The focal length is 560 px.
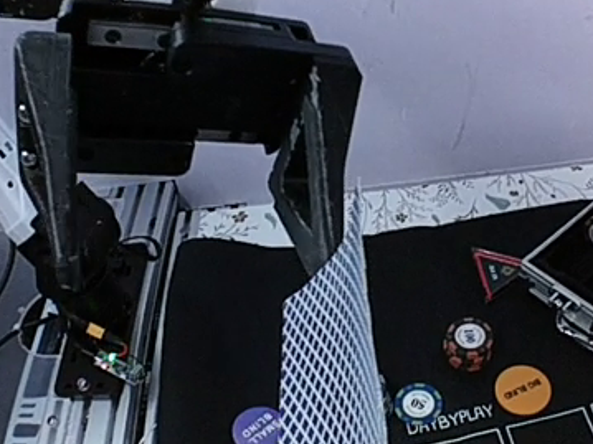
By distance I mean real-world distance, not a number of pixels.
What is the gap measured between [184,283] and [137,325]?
6.4 cm

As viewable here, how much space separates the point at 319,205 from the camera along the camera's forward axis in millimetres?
184

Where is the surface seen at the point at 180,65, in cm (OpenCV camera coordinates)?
(-4.1, -5.4, 18.9)

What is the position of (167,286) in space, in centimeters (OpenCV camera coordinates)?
(-12.9, 6.4, 55.2)

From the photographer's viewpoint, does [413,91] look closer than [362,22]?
No

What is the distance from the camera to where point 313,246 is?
191 millimetres

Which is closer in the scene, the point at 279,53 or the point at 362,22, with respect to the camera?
the point at 279,53

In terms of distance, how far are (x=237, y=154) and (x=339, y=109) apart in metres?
0.516

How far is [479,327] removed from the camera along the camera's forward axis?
0.464 meters

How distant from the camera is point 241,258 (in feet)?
1.912

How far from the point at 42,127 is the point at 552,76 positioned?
631 millimetres

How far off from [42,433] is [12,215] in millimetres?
201

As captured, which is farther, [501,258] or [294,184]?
[501,258]

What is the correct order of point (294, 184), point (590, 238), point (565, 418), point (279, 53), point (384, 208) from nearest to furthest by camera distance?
point (279, 53) < point (294, 184) < point (565, 418) < point (590, 238) < point (384, 208)

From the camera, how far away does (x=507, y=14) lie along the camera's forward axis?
0.574 metres

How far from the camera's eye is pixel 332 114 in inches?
7.58

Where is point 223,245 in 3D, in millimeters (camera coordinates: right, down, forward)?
(-77, 24, 591)

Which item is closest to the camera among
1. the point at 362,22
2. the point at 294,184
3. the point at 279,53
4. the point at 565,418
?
the point at 279,53

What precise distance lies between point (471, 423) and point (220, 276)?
280 mm

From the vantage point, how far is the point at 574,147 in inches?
27.44

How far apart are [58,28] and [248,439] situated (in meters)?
0.355

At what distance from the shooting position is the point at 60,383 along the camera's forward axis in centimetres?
49.7

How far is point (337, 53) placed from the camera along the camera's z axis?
0.204m
